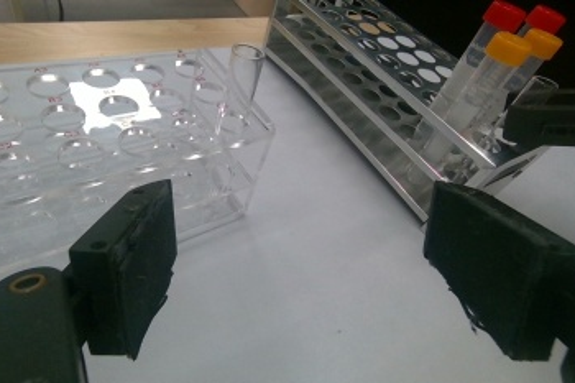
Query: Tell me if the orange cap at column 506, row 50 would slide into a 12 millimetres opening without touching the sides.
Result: No.
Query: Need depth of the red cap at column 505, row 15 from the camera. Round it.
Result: The depth is 21 centimetres.
